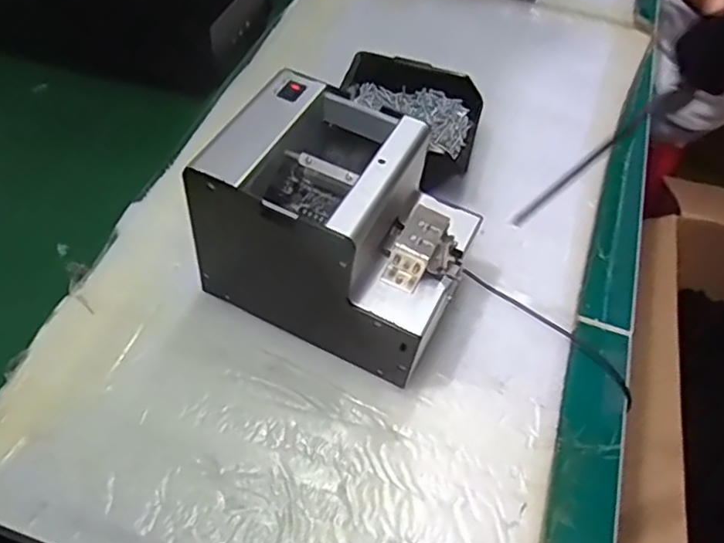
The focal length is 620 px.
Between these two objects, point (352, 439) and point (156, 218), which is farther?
point (156, 218)

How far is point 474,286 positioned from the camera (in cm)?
53.1

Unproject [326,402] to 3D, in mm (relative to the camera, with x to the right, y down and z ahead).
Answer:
(-26, 96, 456)

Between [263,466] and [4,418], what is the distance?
184 millimetres

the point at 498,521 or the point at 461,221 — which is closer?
the point at 498,521

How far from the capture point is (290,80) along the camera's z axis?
17.74 inches

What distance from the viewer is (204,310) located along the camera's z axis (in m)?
0.490

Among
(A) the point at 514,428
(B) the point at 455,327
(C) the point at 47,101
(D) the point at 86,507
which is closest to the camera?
(D) the point at 86,507

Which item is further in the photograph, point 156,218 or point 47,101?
point 47,101

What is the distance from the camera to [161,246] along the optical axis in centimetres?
52.2

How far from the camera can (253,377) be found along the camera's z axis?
462mm

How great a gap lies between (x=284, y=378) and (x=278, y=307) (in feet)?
0.175

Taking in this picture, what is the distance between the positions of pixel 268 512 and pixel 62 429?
0.504 feet

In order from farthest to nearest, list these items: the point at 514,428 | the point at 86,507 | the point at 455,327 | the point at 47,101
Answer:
the point at 47,101 > the point at 455,327 > the point at 514,428 > the point at 86,507

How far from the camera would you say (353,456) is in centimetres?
43.1

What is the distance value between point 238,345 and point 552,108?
433 mm

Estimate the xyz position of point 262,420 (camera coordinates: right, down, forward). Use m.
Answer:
(-0.071, 0.106, 0.440)

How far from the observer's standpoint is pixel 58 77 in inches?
27.36

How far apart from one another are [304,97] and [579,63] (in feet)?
1.367

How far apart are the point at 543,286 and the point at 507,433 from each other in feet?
0.477

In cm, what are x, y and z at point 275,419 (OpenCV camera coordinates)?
(-6.2, 10.6, 44.2)

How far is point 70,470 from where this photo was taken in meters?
0.404

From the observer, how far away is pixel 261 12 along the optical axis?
733 mm
